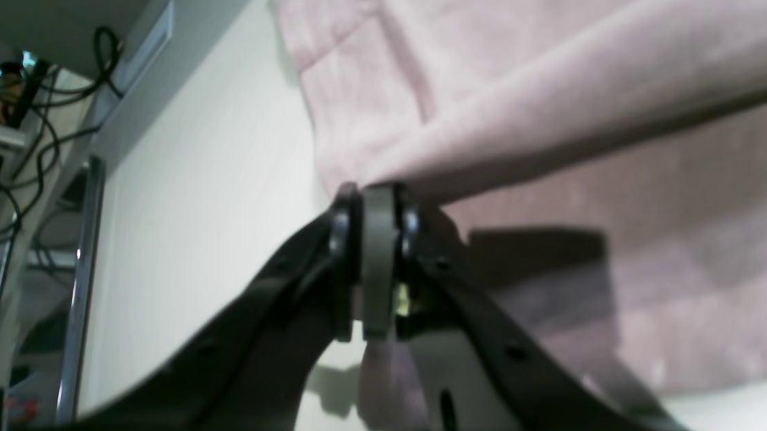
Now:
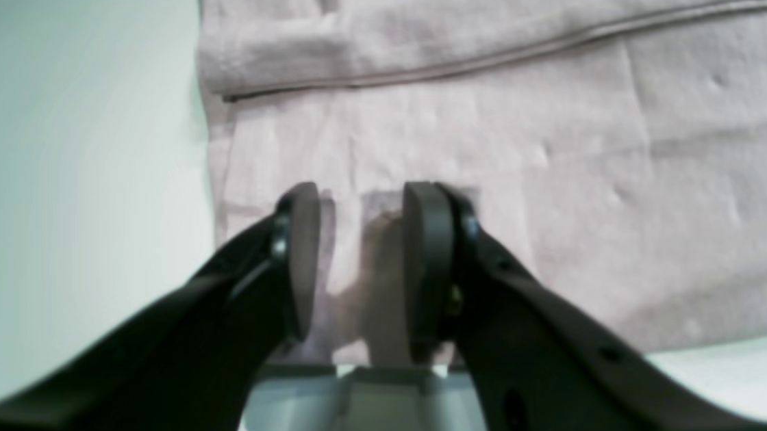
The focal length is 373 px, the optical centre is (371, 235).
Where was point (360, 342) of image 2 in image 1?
hidden
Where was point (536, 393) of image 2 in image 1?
on the gripper
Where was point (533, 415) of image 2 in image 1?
on the gripper
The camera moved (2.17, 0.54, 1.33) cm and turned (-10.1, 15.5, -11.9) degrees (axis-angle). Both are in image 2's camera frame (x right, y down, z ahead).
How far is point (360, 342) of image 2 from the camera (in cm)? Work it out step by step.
Same point in image 1: hidden, so can't triangulate
Estimated depth ≈ 12.7 cm
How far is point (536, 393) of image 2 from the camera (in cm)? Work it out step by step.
Same point in image 1: it moves with the camera, so can't triangulate
Estimated depth ≈ 6.5 cm
